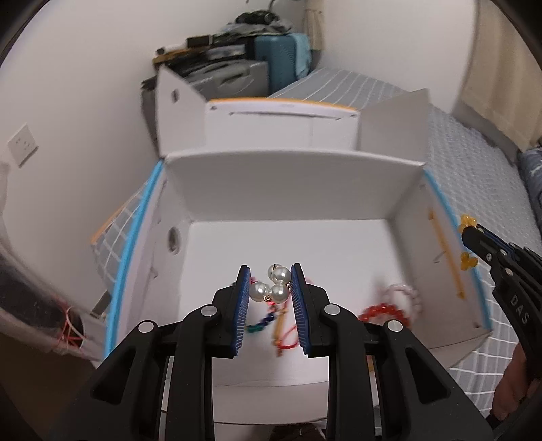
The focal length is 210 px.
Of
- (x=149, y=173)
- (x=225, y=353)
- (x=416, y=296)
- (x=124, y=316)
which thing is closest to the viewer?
(x=225, y=353)

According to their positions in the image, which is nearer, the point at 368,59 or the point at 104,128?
the point at 104,128

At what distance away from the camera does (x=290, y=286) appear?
0.117 m

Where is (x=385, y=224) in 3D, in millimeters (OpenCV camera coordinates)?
(190, 3, 304)

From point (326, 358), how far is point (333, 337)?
173mm

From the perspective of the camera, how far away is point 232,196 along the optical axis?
0.258m

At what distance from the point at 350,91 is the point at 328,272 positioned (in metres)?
0.877

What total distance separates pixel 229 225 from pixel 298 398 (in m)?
0.245

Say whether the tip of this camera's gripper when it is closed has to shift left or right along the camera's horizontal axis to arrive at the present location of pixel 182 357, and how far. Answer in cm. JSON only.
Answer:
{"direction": "left", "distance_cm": 2.7}

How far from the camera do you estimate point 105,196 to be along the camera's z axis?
0.568 m

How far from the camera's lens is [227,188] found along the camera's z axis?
0.246m

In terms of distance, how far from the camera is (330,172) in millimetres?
232

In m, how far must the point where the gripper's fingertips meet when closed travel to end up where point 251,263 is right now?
0.135

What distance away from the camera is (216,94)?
1.713 ft

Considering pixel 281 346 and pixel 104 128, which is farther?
pixel 104 128

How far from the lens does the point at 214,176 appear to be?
0.230 m

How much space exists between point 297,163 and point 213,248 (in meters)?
0.155

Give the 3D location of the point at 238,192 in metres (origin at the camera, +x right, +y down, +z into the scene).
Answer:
(-0.039, -0.038, 0.253)

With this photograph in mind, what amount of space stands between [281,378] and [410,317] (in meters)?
0.184

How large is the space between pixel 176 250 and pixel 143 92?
0.610 metres

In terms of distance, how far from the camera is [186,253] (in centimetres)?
26.6

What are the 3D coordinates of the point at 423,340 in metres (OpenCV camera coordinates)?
(0.212, 0.160, 0.192)

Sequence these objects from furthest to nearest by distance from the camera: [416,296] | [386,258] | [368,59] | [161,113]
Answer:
[368,59] > [386,258] > [416,296] > [161,113]

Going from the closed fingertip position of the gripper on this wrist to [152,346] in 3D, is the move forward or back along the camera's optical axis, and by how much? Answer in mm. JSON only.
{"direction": "back", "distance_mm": 75}

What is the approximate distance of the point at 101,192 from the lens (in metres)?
0.543

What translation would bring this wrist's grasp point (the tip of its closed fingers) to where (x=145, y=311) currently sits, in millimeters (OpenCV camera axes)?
(-112, 45, 20)
